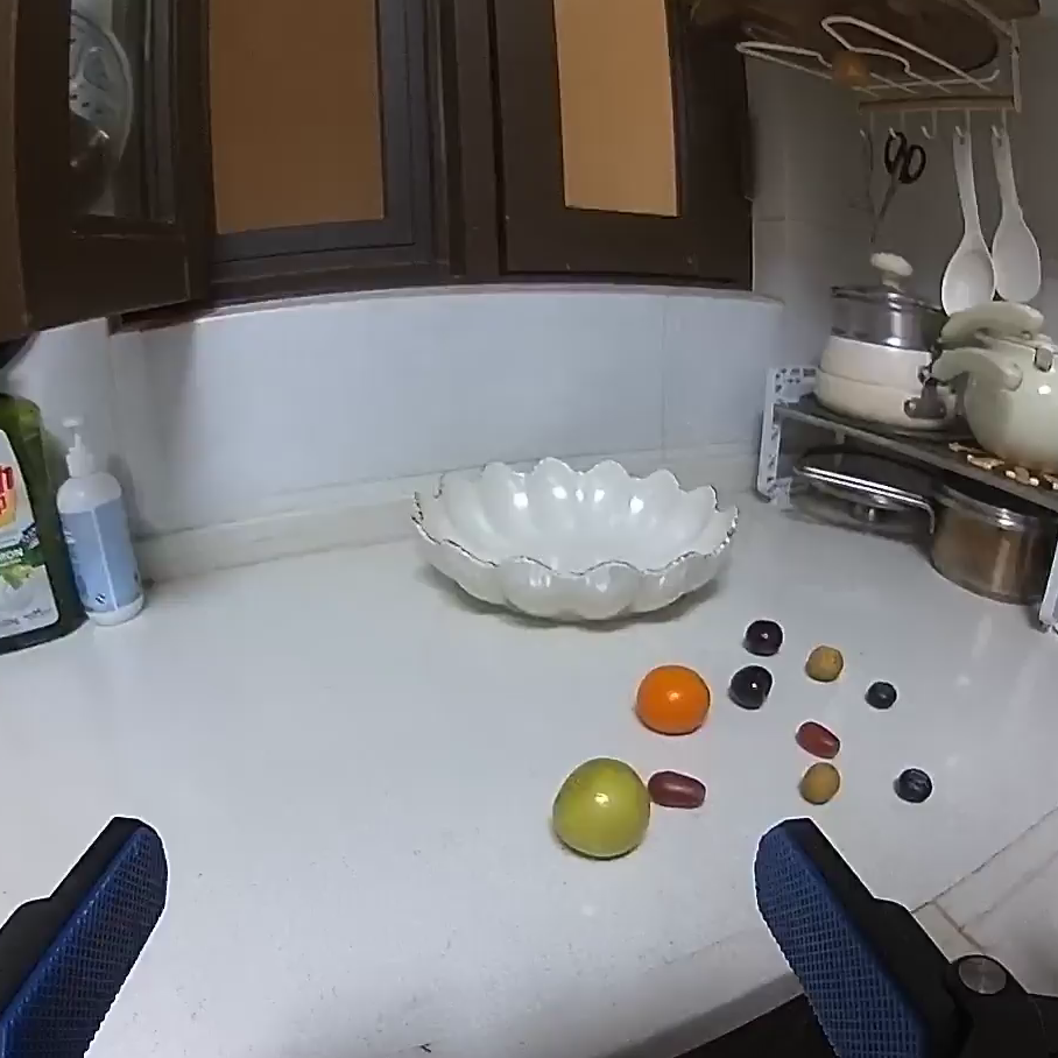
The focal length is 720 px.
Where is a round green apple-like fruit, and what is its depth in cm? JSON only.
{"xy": [600, 808], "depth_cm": 32.4}
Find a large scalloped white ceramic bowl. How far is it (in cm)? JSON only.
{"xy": [556, 540], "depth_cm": 70.0}
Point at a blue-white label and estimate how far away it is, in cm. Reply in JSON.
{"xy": [96, 535], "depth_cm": 55.6}
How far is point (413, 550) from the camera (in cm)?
71.5
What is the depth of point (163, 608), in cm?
61.9
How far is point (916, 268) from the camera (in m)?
0.63
